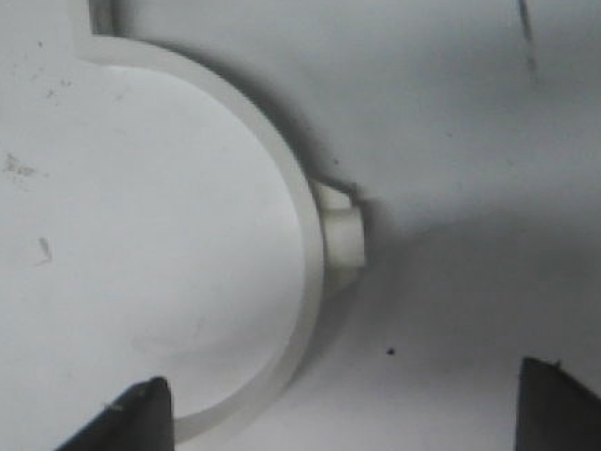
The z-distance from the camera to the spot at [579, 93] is 206 mm.
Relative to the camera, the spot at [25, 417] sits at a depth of 220 mm.
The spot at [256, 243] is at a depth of 213 mm.
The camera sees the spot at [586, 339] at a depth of 213 mm.
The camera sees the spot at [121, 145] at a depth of 212 mm.
